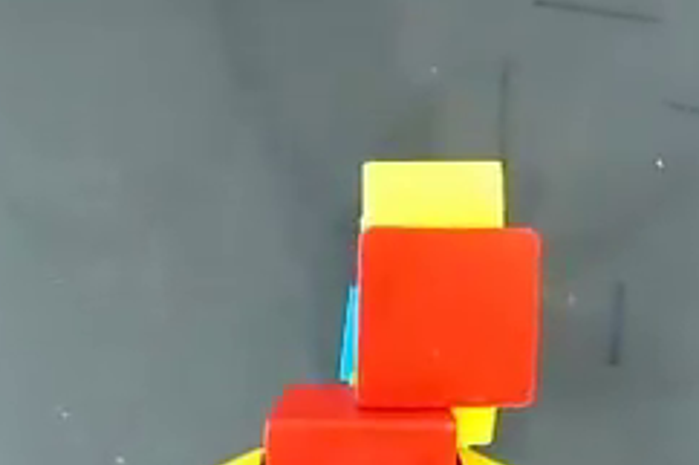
For a 2 inches opening, is the placed red cube seen at (449, 310) narrow enough? Yes or no?
Answer:
Yes.
Could you estimate how far the placed red cube seen at (449, 310) is from the camera?
Answer:
3.8 inches.
